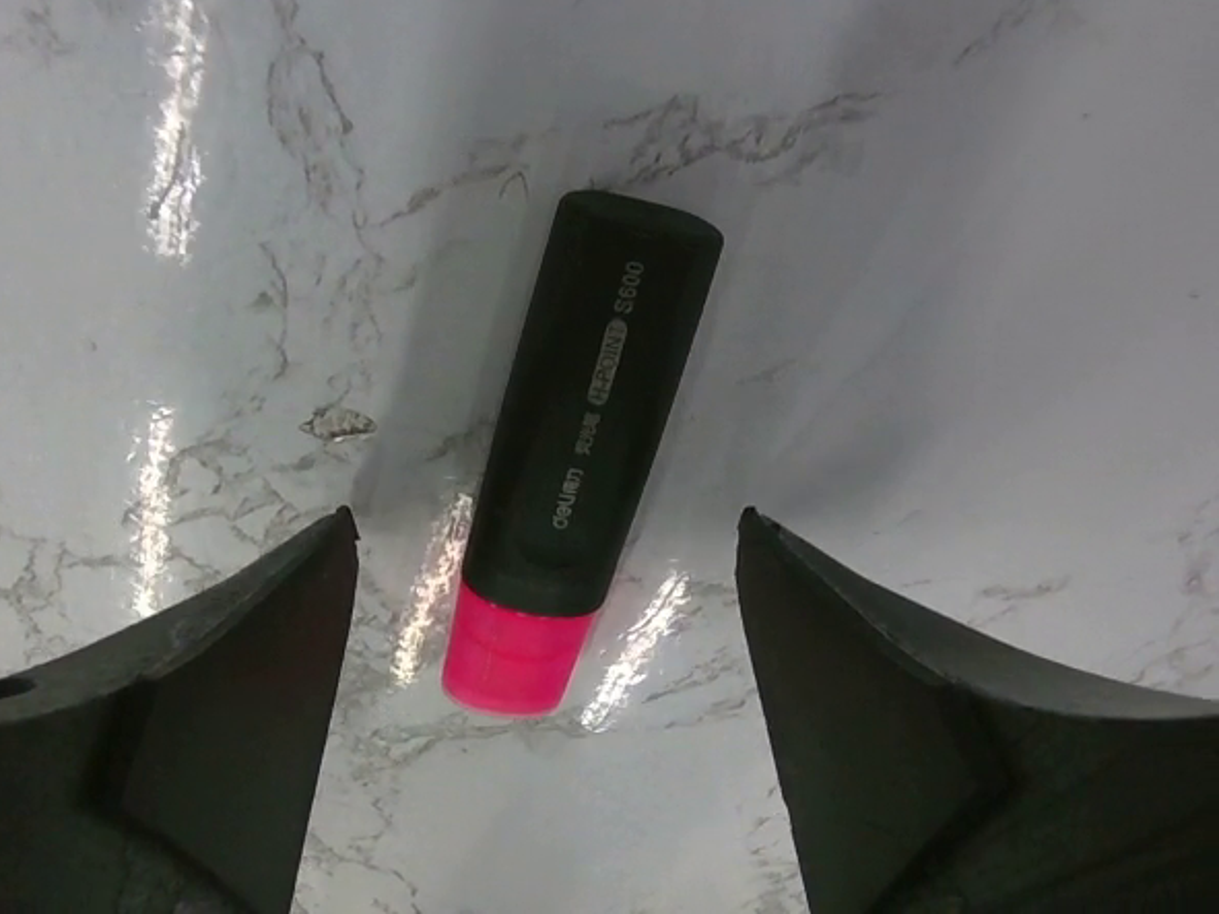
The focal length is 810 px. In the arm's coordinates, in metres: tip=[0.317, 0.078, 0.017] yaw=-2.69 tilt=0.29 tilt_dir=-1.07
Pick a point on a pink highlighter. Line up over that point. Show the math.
Pink highlighter: pixel (626, 275)
Going straight down, the gripper lands at: (544, 533)
Error right in the image ≈ 0.011 m
Error up in the image ≈ 0.053 m
Image right, in the arm's axes = (cos(yaw), sin(yaw)) = (cos(-2.69), sin(-2.69)) = (-0.900, -0.436)
Image up, in the arm's axes = (-sin(yaw), cos(yaw)) = (0.436, -0.900)
Move = error right × image right + error up × image up = 0.011 × (-0.900, -0.436) + 0.053 × (0.436, -0.900) = (0.013, -0.052) m
Goal = tip + move = (0.317, 0.078) + (0.013, -0.052) = (0.330, 0.026) m
Distance to move = √(0.013² + (-0.052)²) = 0.054 m
Lined up before the move (within 0.02 m)? 0.054 ≥ 0.02, so no
